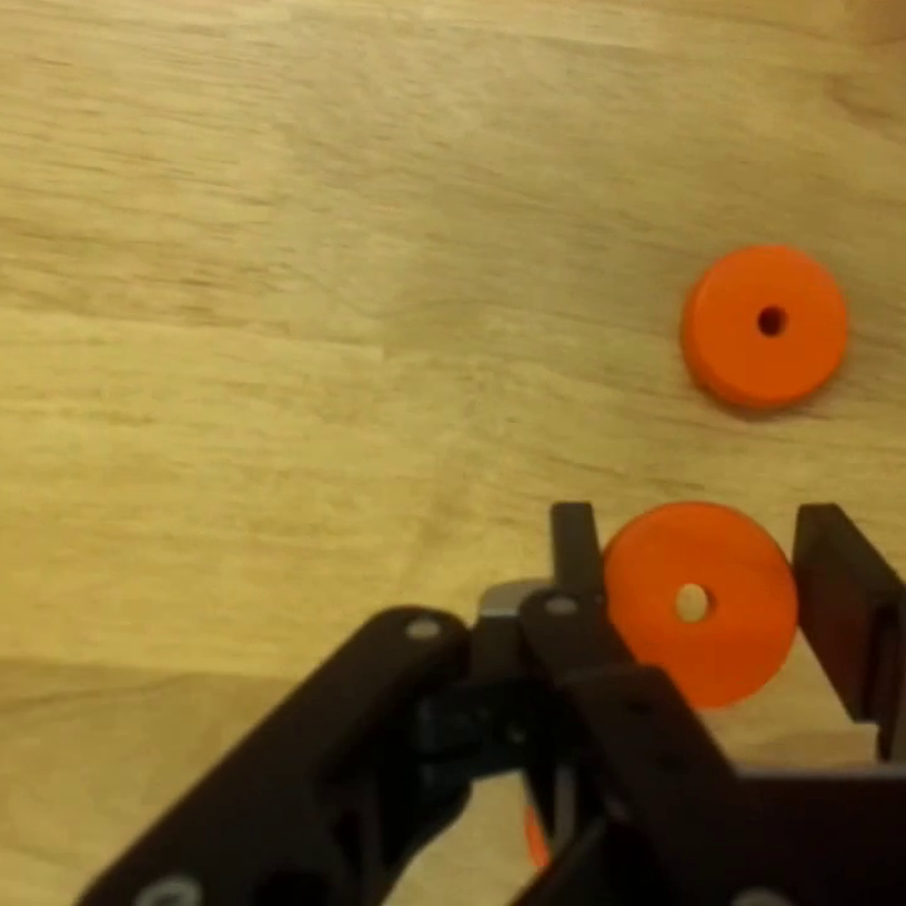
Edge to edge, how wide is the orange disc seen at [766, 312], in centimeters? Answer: 3.7 cm
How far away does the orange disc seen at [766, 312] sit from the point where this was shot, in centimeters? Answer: 20.7 cm
